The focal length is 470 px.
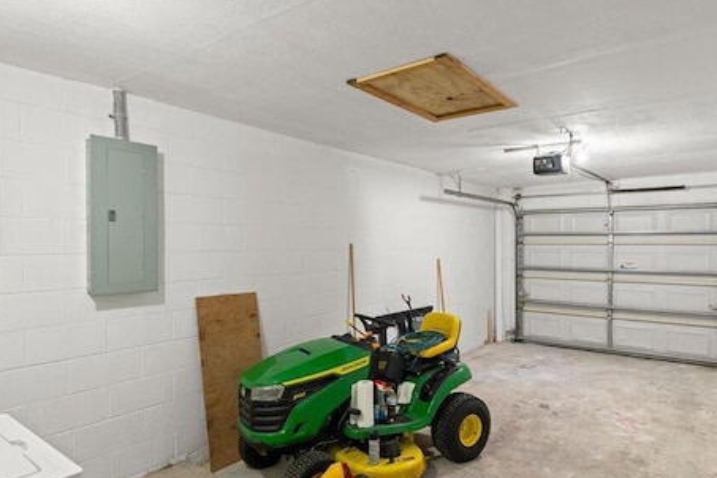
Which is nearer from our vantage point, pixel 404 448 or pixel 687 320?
pixel 404 448

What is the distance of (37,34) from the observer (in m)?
2.23

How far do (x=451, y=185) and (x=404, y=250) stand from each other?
1449 mm

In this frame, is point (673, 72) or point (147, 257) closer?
point (673, 72)

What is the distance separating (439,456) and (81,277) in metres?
2.55

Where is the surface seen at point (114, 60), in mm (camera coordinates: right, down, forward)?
(-1238, -907, 2531)

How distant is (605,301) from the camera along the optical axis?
6.43 meters

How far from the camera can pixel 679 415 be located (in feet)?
12.9

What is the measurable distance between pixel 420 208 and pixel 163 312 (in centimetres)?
333

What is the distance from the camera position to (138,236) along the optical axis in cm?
300

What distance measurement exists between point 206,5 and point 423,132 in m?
2.29

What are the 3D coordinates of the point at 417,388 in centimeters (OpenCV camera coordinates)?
(38, 96, 297)

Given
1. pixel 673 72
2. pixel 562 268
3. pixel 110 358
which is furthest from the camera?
pixel 562 268

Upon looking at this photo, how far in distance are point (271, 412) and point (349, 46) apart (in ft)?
6.45

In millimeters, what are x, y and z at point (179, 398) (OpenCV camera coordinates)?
(-1211, 1090, 3279)

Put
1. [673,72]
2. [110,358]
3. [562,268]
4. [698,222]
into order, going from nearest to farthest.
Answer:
[673,72], [110,358], [698,222], [562,268]

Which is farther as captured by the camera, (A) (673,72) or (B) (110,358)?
(B) (110,358)

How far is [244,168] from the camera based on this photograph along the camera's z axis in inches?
147

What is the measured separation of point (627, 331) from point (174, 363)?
5.79 meters

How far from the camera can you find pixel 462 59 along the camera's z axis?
7.83ft

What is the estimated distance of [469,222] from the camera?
6.70 meters

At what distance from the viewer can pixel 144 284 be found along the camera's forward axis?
119 inches

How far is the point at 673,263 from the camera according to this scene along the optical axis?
5.92m
